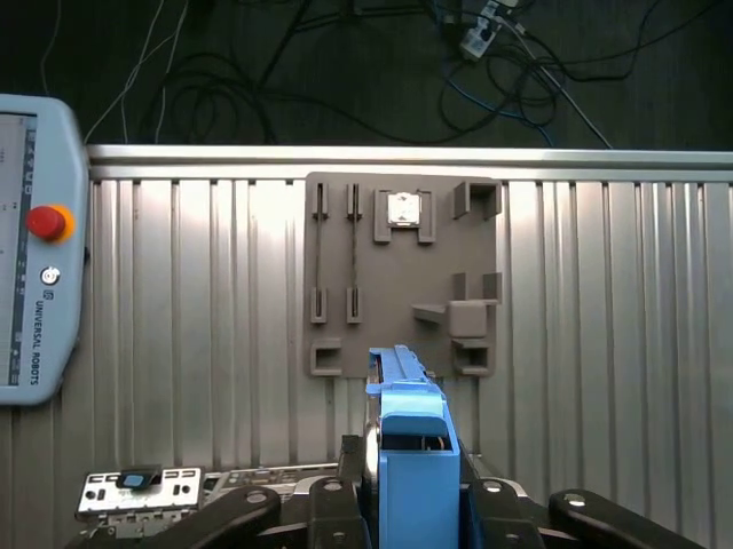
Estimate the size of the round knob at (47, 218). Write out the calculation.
Real size ≈ 3.0 cm
Edges: (38, 237), (53, 207)
Apparent size = √((53 - 38)² + (237 - 207)²) = 34 px
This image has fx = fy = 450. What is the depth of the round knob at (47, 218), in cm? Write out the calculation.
Depth = focal length × real size / apparent size = 450 × 3.0 / 34 = 39.7 cm
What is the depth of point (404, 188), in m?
0.479
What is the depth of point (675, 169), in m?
0.521
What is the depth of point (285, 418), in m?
0.475
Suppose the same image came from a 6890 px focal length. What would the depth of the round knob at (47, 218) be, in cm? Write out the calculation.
Depth = focal length × real size / apparent size = 6890 × 3.0 / 34 = 607.9 cm
